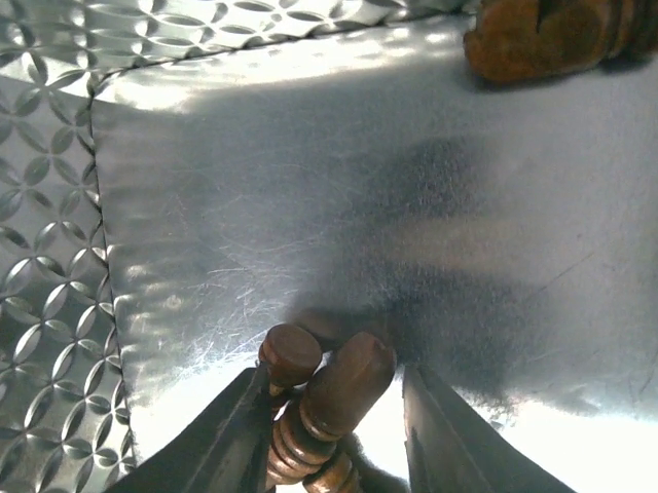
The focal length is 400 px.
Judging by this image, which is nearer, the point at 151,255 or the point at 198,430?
the point at 198,430

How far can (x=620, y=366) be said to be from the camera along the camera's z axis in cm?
9.2

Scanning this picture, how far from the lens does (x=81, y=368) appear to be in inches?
4.53

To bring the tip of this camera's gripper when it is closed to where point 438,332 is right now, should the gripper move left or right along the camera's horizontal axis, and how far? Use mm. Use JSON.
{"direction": "right", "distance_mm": 26}

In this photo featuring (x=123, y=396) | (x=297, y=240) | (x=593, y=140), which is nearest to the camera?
(x=593, y=140)

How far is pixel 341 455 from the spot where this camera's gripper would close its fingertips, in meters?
0.023

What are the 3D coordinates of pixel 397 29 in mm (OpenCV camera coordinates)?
(17, -51, 93)

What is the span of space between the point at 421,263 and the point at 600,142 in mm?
48

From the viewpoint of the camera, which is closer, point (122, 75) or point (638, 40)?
point (638, 40)

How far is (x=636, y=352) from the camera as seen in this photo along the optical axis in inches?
3.58

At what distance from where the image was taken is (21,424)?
9.8cm

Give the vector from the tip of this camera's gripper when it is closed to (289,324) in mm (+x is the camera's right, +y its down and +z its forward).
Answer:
(-13, -12, 18)

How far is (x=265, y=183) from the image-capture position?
4.32 inches

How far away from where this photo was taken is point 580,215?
0.297 feet

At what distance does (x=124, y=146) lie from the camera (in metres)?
0.119

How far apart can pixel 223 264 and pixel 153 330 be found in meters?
0.033

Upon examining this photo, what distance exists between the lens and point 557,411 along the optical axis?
3.83 inches

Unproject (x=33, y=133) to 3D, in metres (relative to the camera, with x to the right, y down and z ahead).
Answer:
(-0.075, -0.029, 0.102)

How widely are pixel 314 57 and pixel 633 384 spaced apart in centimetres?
10.9

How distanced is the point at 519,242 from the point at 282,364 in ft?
0.210

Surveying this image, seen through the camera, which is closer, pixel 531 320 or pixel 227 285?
pixel 531 320

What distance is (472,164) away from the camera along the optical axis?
95mm

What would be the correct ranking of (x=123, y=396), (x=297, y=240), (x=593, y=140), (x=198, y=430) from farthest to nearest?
1. (x=123, y=396)
2. (x=297, y=240)
3. (x=593, y=140)
4. (x=198, y=430)

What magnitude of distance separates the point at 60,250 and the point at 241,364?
0.059 m

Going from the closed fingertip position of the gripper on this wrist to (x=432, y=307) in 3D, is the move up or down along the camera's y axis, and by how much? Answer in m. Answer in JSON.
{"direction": "up", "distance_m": 0.018}

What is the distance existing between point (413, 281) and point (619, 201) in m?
0.049

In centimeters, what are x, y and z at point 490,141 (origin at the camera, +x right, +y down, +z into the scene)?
(3.9, -2.5, 9.4)
